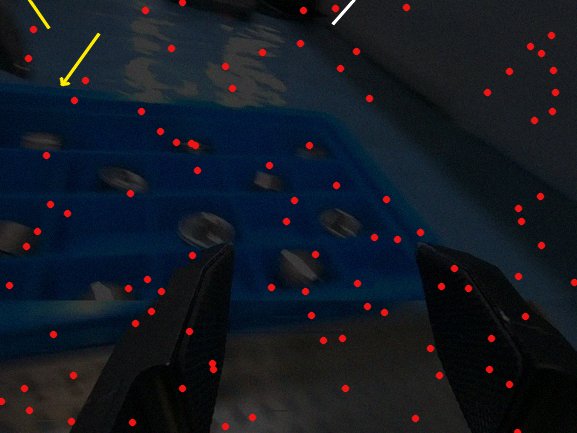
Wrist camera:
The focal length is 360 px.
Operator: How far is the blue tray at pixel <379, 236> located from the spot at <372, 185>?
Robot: 0.044 metres or so.
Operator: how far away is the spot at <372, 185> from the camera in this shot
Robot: Around 0.268 metres.
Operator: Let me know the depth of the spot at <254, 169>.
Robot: Somewhere near 0.288 metres.
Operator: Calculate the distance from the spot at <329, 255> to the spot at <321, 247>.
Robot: Straight line: 0.008 metres.
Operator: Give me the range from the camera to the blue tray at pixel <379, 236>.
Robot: I'd estimate 0.244 metres.
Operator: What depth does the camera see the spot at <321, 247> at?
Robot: Roughly 0.234 metres.
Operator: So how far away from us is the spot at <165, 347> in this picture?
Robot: 0.062 metres.
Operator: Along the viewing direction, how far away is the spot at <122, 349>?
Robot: Close to 0.063 metres.
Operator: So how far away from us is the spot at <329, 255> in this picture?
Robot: Roughly 0.229 metres.
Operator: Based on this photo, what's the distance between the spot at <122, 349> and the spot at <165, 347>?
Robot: Roughly 0.008 metres.
